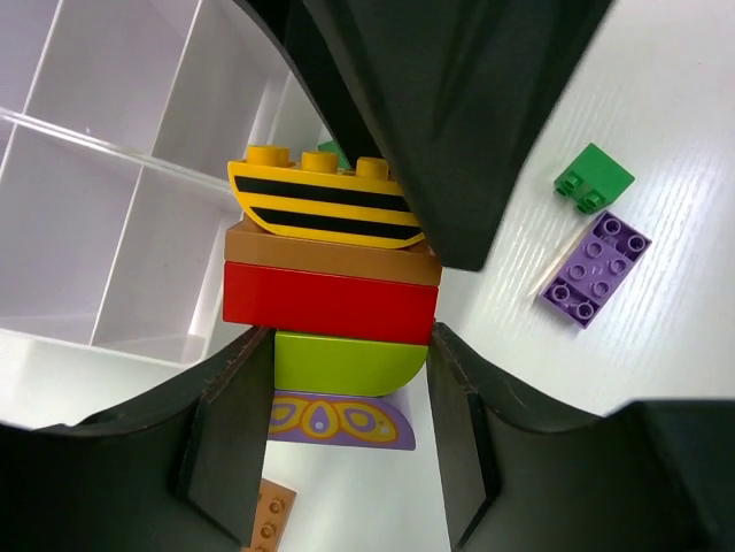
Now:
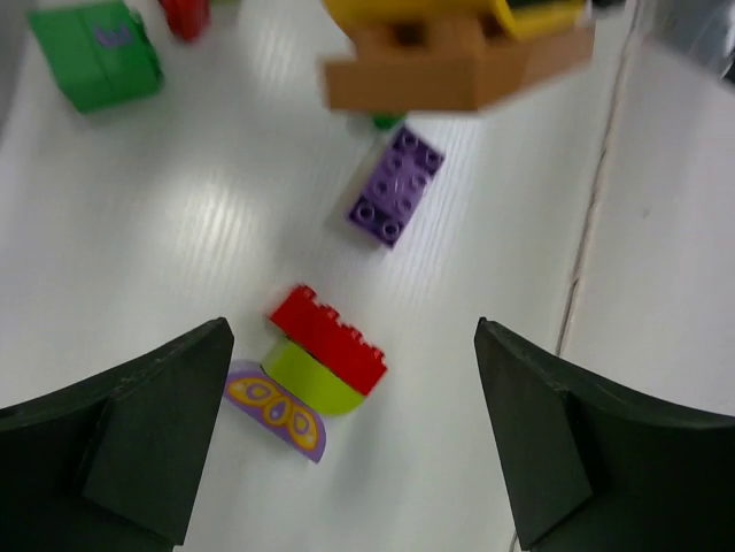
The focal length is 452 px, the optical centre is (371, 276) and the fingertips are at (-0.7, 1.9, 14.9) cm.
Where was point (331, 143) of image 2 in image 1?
[533, 221]
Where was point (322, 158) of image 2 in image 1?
[524, 239]
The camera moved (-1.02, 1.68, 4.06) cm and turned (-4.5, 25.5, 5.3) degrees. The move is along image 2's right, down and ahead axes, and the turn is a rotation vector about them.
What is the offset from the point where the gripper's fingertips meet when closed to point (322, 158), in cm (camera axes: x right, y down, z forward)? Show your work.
In image 1: (524, 239)
Lens distortion: small
Corrected for the turn = (524, 239) rotated by (4.5, -25.5, -5.3) degrees = (312, 201)
Disparity in y = 201 − 158 = 43 px
Pixels from centre = 201 − 276 = -75 px
Depth = (focal length × move down − pixels from centre × move ahead) / disparity = (452 × 1.68 − (-75) × 4.06) / 43 = (759.36 − (-304.5)) / 43 = 1063.86 / 43 = 24.7 cm
Right of the camera = (x − centre x) × depth / focal length = (322 − 371) × 24.7 / 452 = -2.7 cm
Down from the camera = (y − centre y) × depth / focal length = (158 − 276) × 24.7 / 452 = -6.4 cm
From the fingertips = (right, down, depth) − fingertips = (-2.7, -6.4, 24.7) − (-0.7, 1.9, 14.9) = (-2.0, -8.3, 9.8) cm
Between the fingers? no
